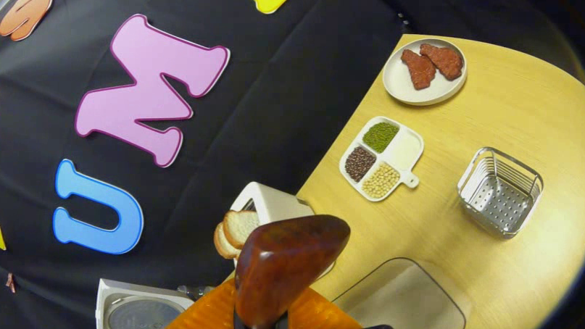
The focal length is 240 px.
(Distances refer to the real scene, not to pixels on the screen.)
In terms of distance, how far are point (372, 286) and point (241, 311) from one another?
0.332 meters

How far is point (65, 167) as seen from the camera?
40.0 cm

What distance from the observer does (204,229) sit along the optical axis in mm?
643

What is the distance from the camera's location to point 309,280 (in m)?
0.075

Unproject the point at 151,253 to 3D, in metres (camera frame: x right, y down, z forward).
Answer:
(-0.428, 0.318, 0.583)

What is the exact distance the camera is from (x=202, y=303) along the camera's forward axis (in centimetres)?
9.0

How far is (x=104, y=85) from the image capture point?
395mm

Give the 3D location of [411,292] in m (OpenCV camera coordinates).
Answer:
(0.188, 0.210, 0.268)

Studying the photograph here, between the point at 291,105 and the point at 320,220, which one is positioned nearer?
the point at 320,220

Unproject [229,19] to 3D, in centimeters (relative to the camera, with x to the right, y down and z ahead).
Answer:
(-13.9, -41.4, 46.3)

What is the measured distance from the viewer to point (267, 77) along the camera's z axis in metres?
0.561

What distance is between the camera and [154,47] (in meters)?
0.416

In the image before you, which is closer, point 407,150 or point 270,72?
point 407,150

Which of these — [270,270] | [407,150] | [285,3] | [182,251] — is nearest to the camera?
[270,270]

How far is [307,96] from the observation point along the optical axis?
0.625 m

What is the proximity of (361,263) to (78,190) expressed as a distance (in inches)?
28.17

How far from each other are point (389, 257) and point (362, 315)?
0.398ft

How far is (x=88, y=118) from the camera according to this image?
1.314 ft

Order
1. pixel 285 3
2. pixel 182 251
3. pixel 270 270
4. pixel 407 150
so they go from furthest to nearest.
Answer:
1. pixel 182 251
2. pixel 285 3
3. pixel 407 150
4. pixel 270 270

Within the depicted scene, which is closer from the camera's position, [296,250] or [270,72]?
[296,250]

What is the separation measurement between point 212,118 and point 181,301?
0.486 meters

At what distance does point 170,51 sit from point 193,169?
35.2 centimetres

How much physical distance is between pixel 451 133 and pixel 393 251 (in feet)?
0.800
